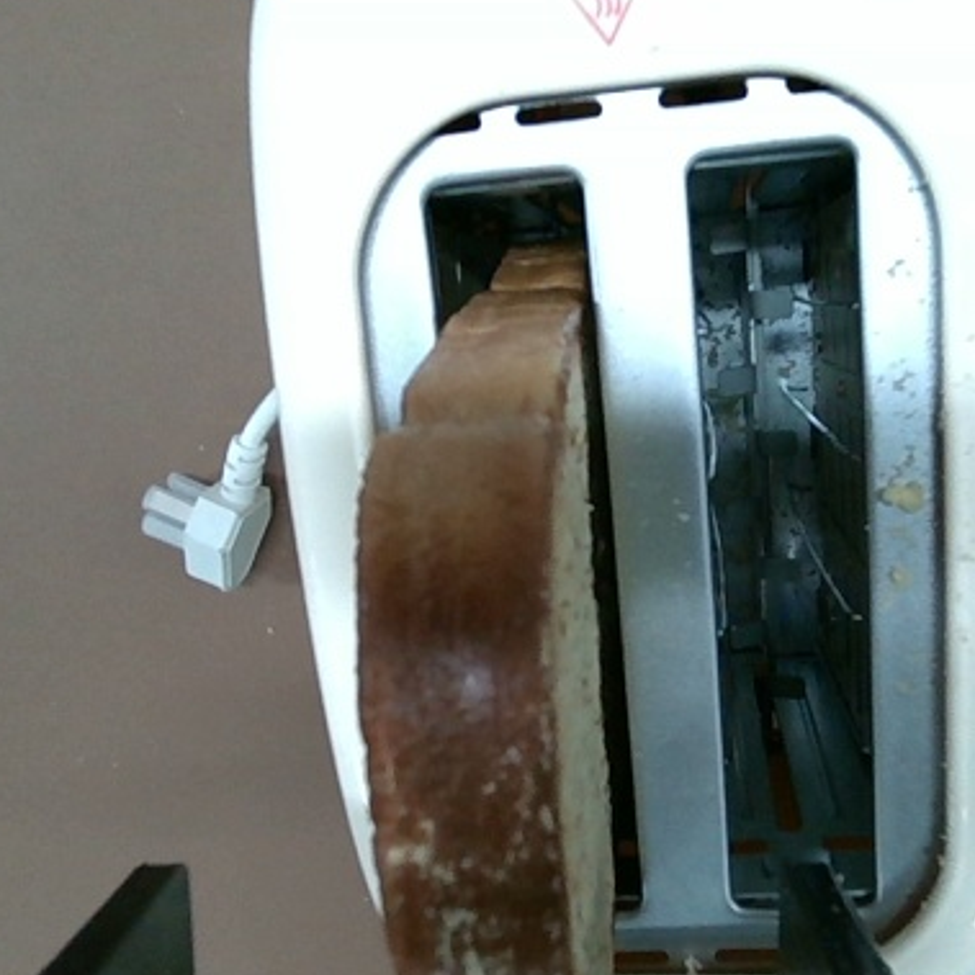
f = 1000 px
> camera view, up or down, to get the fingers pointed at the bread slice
Up
